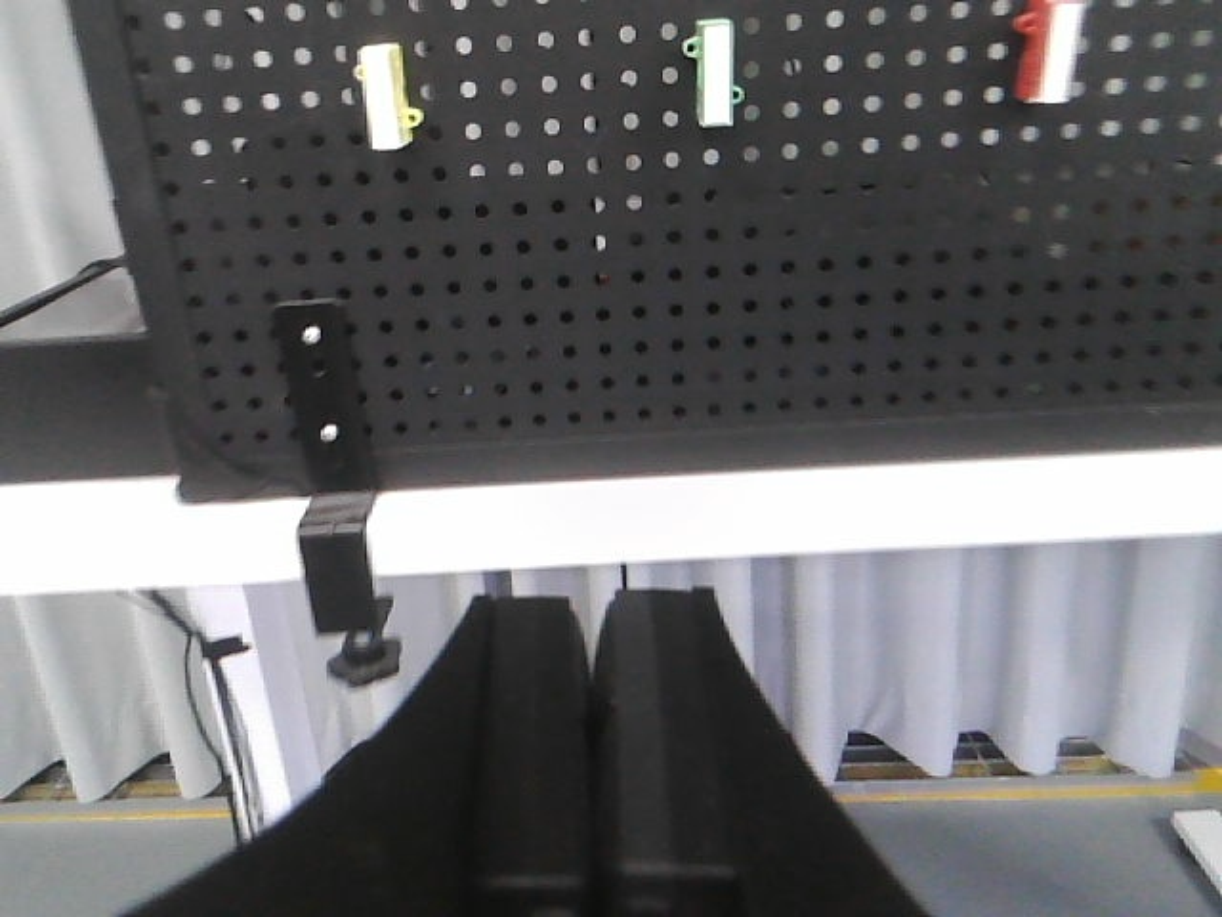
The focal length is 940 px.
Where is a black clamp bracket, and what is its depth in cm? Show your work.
Location: (312, 329)
Edge pixels: (308, 302), (362, 684)
Apparent span = sqrt((362 - 308)^2 + (684 - 302)^2) = 386 px
Physical span: about 18.1 cm
Distance = focal length * physical span / apparent span = 940 * 18.1 / 386 = 44.1 cm
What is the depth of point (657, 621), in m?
0.104
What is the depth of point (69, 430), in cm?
46.8
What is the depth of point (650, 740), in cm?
8.6
